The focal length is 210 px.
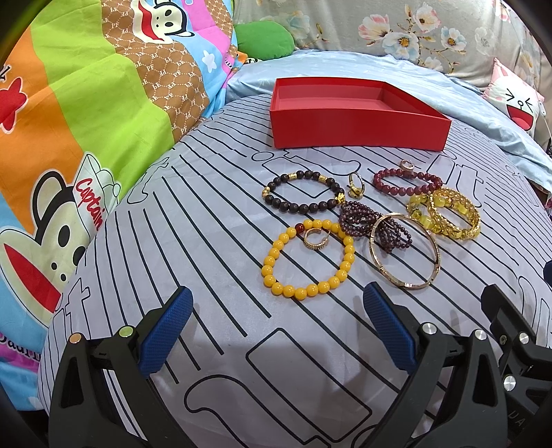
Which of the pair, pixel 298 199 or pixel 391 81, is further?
pixel 391 81

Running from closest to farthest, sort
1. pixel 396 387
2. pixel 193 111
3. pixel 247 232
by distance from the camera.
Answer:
1. pixel 396 387
2. pixel 247 232
3. pixel 193 111

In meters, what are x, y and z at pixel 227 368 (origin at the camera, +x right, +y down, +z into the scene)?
(-0.028, 0.082, 0.098)

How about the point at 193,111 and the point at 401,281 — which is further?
the point at 193,111

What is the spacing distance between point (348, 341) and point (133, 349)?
0.353 feet

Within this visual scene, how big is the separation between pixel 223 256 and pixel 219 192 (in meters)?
0.075

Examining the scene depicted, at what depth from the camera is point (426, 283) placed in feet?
0.378

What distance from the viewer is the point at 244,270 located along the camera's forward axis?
14.2 cm

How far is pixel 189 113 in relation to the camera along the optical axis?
334 mm

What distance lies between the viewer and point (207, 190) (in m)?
0.204

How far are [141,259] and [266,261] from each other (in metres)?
0.111

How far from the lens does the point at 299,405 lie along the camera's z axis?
81 mm

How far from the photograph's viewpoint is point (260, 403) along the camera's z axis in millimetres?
83

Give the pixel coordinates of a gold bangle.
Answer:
[404, 285]

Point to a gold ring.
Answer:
[316,238]

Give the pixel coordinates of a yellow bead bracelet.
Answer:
(306,285)

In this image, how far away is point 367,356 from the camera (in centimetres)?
9.4

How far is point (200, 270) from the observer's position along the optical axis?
0.145 metres

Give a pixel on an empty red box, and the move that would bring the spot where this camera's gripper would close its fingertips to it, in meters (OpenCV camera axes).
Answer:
(354,120), offset (0.088, -0.151, 0.075)

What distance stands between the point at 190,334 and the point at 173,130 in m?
0.317

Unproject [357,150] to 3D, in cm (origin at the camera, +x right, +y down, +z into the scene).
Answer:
(9.7, -8.7, 22.6)

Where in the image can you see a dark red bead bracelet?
[411, 189]
